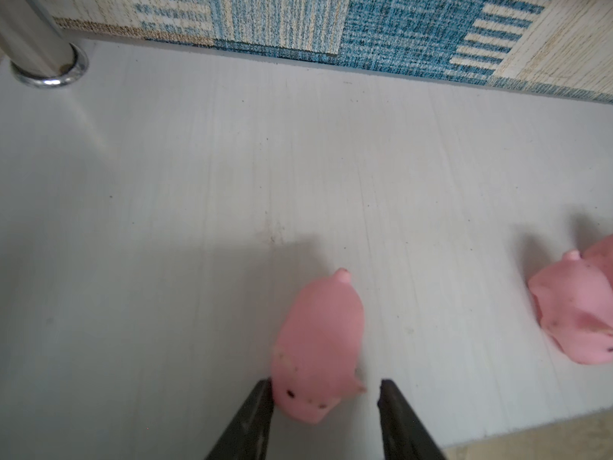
The small pink plastic pig at pixel (x=583, y=318) lies ahead of the gripper tips, along the gripper axis, by 0.024 m.
To grasp the small pink plastic pig at pixel (x=583, y=318), the jaws have to slide right.
